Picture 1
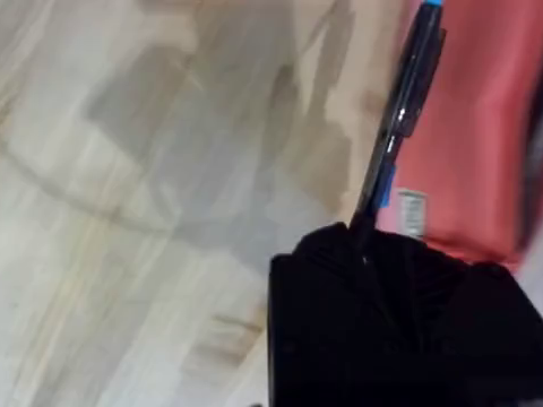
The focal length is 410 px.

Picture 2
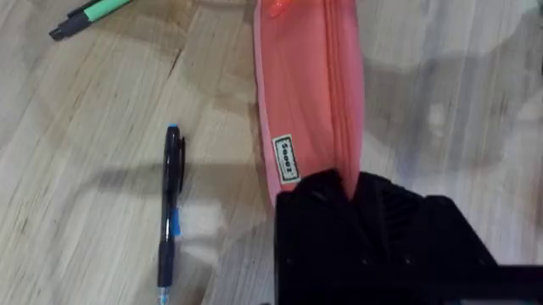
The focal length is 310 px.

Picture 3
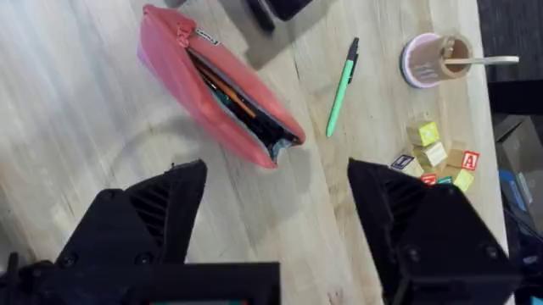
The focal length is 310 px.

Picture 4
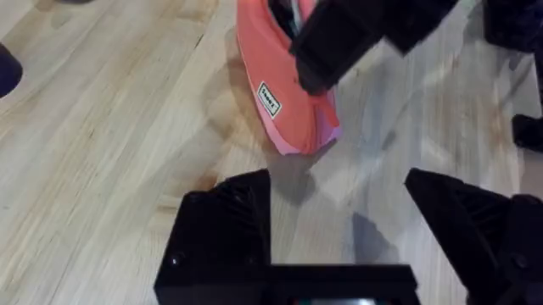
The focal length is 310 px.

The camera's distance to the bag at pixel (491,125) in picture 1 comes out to 22.4 centimetres.
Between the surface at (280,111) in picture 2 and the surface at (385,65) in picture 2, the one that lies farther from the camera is the surface at (385,65) in picture 2.
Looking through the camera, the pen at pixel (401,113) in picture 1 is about 18.1 centimetres away.
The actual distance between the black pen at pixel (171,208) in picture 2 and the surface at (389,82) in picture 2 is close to 24.2 centimetres.
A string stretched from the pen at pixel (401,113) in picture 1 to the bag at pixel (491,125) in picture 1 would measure 7.5 centimetres.
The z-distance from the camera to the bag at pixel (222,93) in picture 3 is 33.9 centimetres.
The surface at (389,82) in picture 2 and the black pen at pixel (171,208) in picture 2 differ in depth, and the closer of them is the black pen at pixel (171,208) in picture 2.
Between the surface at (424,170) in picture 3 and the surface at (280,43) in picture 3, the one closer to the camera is the surface at (280,43) in picture 3.
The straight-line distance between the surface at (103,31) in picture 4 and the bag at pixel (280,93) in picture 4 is 26.5 centimetres.
